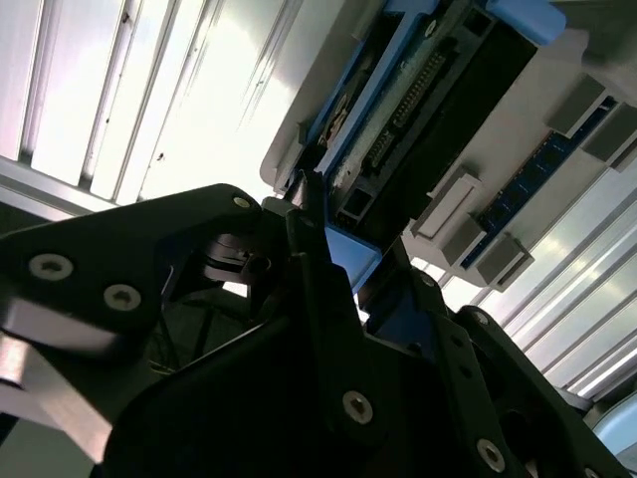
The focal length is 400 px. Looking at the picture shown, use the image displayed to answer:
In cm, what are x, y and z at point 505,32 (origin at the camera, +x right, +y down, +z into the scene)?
(4.6, -5.0, 9.4)

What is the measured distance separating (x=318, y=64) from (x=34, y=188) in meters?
0.219

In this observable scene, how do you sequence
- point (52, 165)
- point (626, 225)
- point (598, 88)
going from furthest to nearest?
1. point (626, 225)
2. point (52, 165)
3. point (598, 88)

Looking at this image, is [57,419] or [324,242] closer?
[57,419]

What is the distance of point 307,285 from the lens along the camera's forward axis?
8.6cm

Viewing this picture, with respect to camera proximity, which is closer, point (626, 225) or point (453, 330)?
point (453, 330)

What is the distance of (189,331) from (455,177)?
126.0cm

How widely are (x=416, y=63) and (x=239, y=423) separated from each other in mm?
99

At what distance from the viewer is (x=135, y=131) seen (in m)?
0.262

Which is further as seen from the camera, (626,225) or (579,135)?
(626,225)

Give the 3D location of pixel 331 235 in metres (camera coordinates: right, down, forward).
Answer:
(0.005, -0.001, 0.119)

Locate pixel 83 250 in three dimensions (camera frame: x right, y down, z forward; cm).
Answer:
(-4.2, 0.2, 7.0)

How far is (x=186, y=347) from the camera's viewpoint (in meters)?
1.329

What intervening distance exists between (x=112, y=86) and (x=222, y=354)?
237 millimetres

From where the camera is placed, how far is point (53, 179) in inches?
10.81

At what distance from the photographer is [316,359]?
2.68 inches

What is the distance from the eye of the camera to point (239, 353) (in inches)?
2.92

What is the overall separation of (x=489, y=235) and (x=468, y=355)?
0.204 metres

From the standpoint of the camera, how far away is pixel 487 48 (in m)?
0.096

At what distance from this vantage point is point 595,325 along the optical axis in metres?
0.360

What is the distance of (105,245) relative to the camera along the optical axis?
0.073m

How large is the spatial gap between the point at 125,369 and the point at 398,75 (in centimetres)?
10.5

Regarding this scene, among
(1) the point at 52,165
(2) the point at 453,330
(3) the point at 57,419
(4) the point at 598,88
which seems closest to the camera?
(3) the point at 57,419
